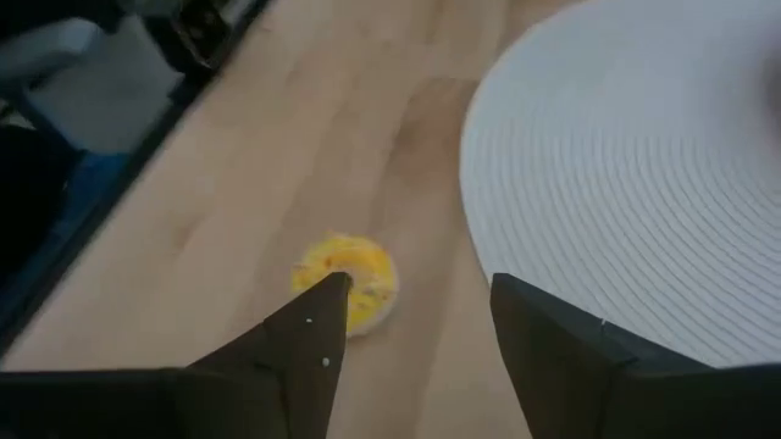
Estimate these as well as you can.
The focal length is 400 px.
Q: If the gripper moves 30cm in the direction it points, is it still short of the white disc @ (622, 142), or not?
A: no
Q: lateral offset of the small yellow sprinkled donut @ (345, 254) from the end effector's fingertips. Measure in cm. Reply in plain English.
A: The left/right displacement of the small yellow sprinkled donut @ (345, 254) relative to the tool tip is 3.0cm to the left.
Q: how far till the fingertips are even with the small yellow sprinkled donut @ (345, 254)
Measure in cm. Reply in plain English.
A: For the fingertips to be even with the small yellow sprinkled donut @ (345, 254), the arm must advance 6.5cm.
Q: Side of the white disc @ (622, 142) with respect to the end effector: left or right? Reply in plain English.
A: To center on the white disc @ (622, 142), the arm must translate right.
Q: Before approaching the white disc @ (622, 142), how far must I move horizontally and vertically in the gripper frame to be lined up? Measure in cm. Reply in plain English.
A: To center the white disc @ (622, 142) on the tool axis, the gripper moves 11.6cm to the right and 2.2cm up.
